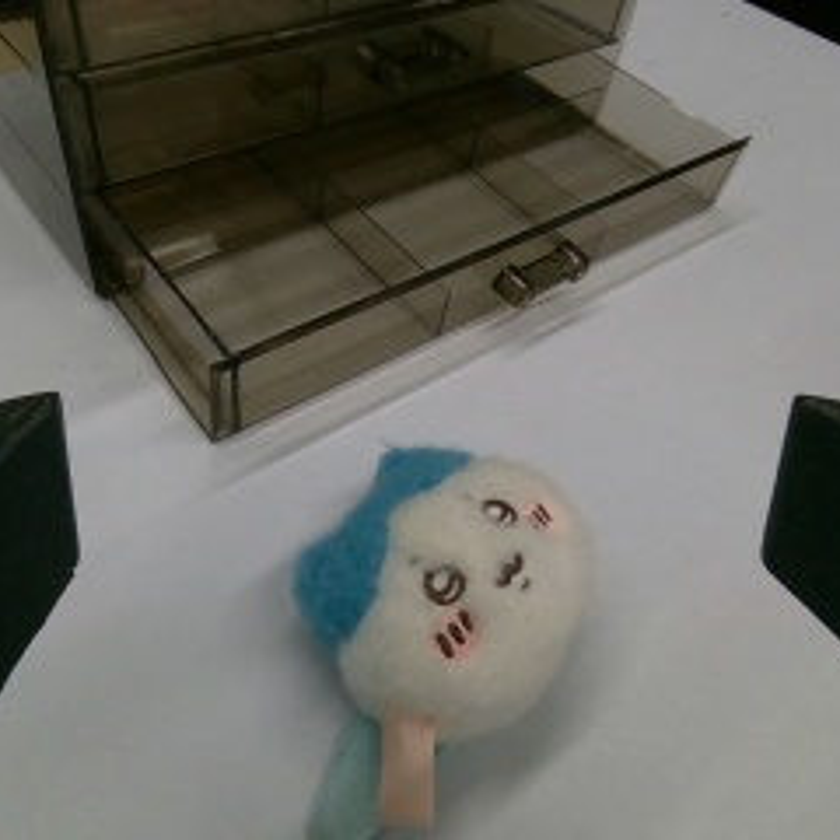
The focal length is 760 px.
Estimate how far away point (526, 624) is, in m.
0.144
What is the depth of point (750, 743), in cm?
16.6
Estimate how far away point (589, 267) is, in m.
0.273
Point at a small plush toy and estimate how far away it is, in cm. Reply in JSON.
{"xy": [439, 586], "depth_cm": 14.6}
